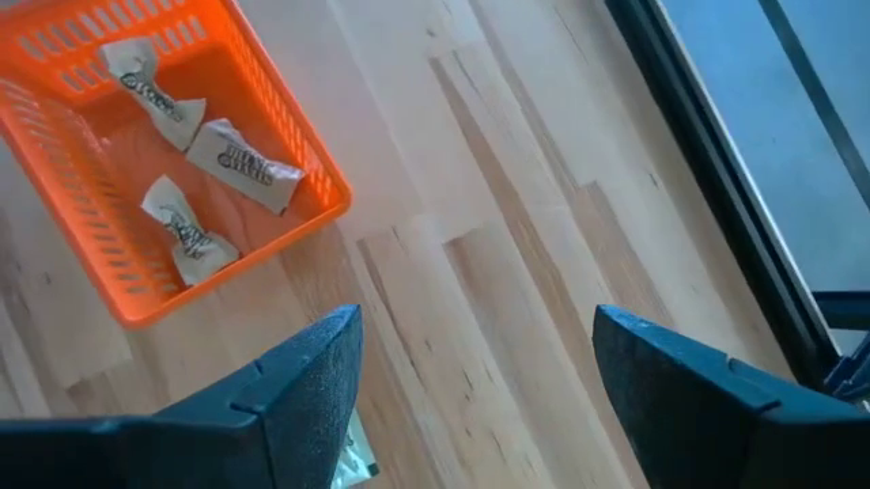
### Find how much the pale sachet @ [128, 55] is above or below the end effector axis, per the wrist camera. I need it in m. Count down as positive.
-0.07

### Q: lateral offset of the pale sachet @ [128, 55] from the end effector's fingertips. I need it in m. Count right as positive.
-0.17

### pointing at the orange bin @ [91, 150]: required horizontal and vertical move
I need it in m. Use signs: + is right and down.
(-0.20, -0.02)

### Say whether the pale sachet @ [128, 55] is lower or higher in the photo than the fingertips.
higher

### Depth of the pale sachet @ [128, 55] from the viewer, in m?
0.23

